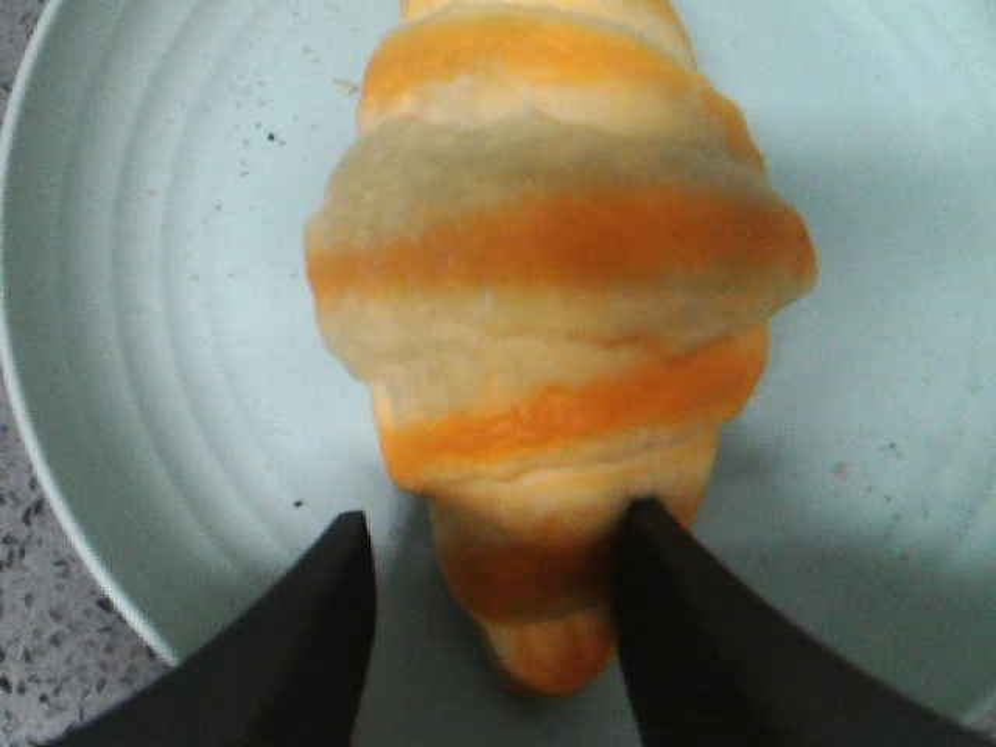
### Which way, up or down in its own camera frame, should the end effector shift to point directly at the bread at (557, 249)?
Up.

